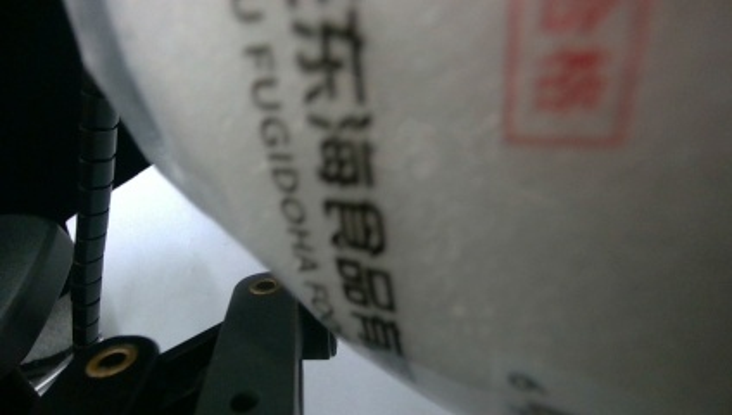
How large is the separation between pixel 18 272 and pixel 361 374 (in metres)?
0.149

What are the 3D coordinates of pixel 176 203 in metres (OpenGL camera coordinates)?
(-0.144, 0.003, -0.287)

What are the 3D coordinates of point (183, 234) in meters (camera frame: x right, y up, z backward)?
(-0.127, -0.019, -0.263)

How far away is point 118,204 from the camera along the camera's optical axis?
11.99 inches

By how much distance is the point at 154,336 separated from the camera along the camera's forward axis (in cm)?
21.3

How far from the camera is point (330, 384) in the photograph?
0.172 meters

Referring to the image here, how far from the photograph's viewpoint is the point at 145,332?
21.6 centimetres

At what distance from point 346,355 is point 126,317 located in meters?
0.145

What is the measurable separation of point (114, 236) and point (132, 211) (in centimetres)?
2.3

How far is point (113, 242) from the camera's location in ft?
0.904

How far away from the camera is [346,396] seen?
16.7cm

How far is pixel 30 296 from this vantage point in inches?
5.81

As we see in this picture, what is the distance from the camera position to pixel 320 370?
0.177 m

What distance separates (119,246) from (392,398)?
0.226 metres

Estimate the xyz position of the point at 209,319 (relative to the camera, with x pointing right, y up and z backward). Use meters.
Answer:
(-0.088, -0.063, -0.212)

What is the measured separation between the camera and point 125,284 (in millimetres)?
245
